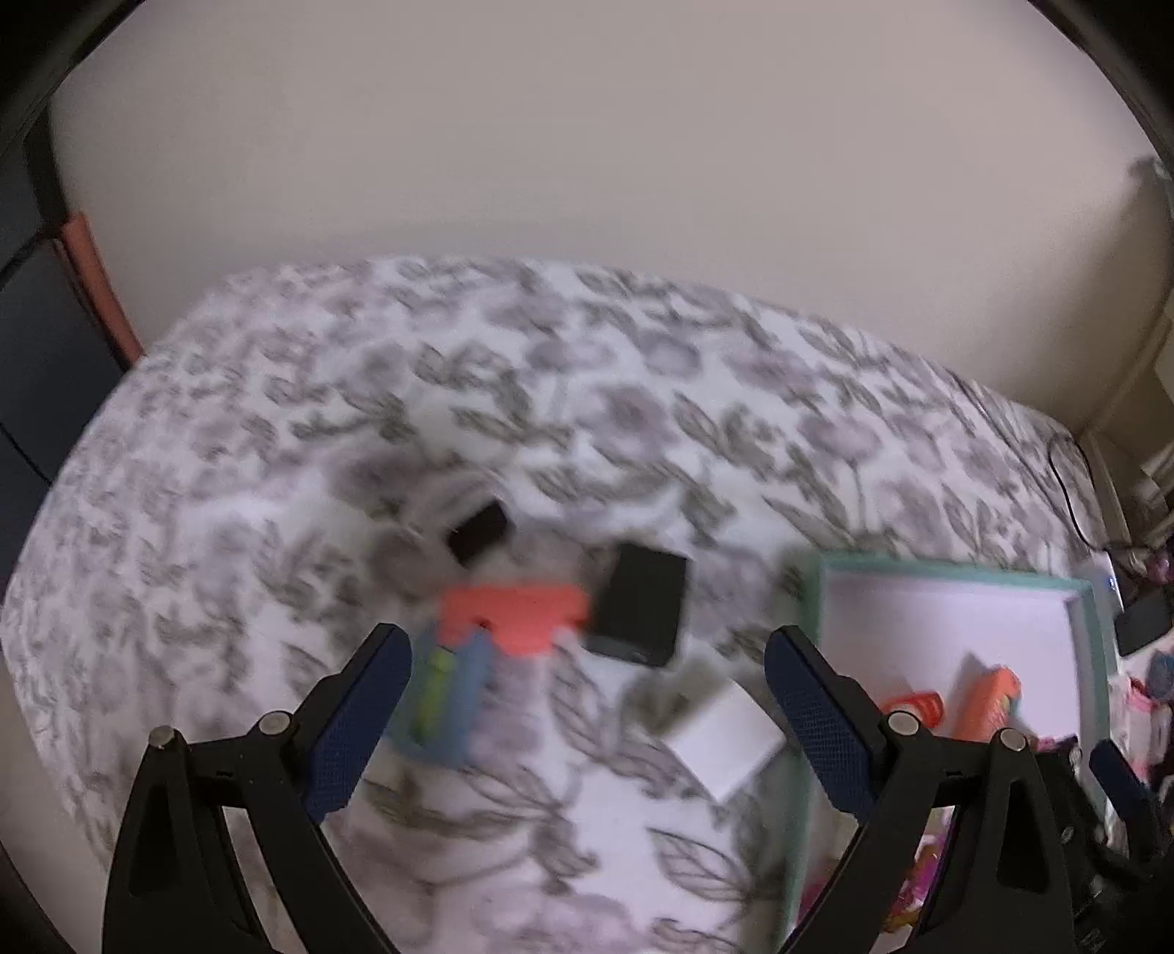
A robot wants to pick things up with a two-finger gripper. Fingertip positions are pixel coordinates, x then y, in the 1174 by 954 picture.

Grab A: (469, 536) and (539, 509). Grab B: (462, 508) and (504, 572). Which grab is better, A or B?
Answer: B

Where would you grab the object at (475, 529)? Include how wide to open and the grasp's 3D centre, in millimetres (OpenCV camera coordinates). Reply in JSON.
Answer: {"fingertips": [[438, 554], [524, 524]], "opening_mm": 49, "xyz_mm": [-55, 19, 236]}

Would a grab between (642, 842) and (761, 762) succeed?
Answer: No

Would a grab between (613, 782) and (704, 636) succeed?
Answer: No

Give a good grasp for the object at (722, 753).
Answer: [[661, 788], [763, 696]]

